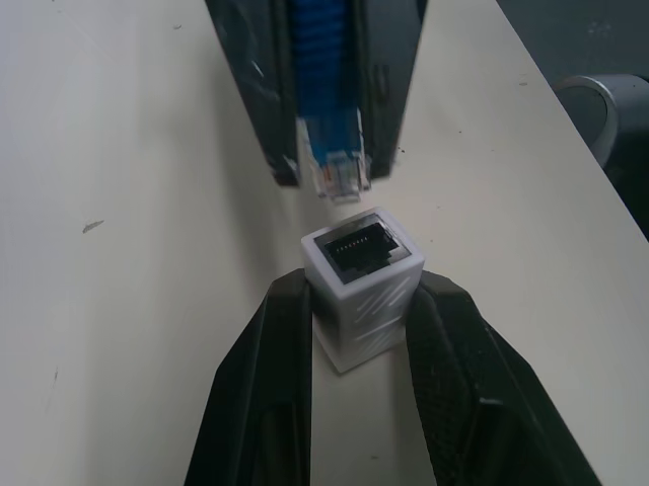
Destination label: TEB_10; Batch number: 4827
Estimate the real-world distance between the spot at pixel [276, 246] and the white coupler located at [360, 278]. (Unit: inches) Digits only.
1.7

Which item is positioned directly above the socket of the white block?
A clear plug on a blue cable

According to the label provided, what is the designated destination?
TEB_10

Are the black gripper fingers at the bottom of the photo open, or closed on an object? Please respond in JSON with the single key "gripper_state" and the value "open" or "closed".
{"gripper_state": "closed"}

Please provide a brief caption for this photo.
Network plug poised above a white coupler

